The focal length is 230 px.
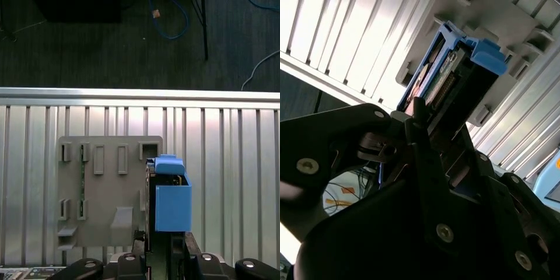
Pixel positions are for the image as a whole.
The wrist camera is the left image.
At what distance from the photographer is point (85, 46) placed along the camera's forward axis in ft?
4.32

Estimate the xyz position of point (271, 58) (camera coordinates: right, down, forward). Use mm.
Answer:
(790, -484, 1341)

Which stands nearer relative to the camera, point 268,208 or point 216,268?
point 216,268

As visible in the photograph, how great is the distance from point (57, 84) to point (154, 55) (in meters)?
0.57

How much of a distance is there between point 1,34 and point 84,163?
1.26 m

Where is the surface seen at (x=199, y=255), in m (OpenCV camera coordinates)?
(0.030, 0.057, 0.112)

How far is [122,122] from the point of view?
1.553 feet

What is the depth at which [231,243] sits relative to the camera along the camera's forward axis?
0.46m

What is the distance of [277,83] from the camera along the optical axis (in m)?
1.33

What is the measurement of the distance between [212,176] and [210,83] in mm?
974

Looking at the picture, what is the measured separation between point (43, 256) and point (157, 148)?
0.31 metres

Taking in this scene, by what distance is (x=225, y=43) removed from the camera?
1337mm

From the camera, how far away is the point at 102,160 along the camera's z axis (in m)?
0.45

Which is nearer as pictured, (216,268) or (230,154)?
(216,268)

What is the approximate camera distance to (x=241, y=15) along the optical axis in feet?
4.42

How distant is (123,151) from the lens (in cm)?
45.4

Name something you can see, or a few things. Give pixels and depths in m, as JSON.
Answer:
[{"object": "grey stand", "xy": [109, 193], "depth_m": 0.455}, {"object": "blue carrier", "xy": [171, 201], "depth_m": 0.122}]

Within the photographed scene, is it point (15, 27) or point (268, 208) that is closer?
point (268, 208)
